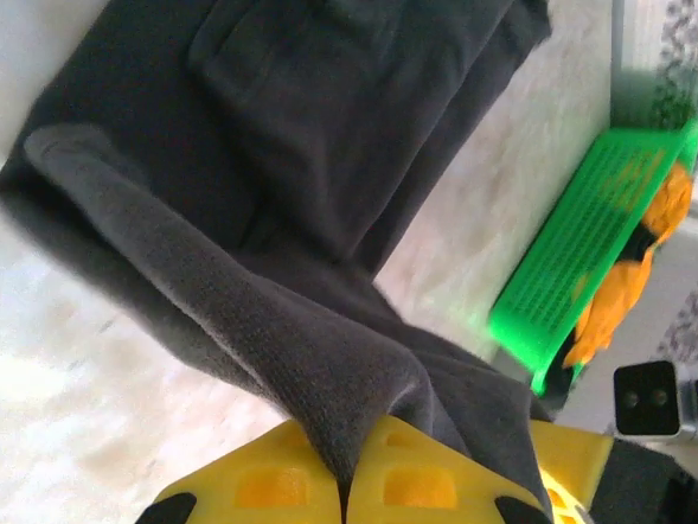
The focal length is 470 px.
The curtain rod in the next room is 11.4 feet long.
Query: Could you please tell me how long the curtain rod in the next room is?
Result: The curtain rod in the next room is 11.4 feet long.
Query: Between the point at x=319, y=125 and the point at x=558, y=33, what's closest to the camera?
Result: the point at x=319, y=125
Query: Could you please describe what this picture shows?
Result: Yellow gripper fingers pinch a dark grey piece of fabric over a pale surface, with a green plastic basket holding orange and black items off to the right.
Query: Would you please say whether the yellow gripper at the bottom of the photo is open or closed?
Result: The gripper is closed, with its fingers pinched together.
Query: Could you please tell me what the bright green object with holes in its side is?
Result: A plastic basket
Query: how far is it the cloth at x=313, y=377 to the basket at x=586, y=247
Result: approx. 54.3 cm
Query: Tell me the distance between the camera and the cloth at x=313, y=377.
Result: approx. 8.3 cm
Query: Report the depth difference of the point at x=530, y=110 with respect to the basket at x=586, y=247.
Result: approx. -10.8 cm
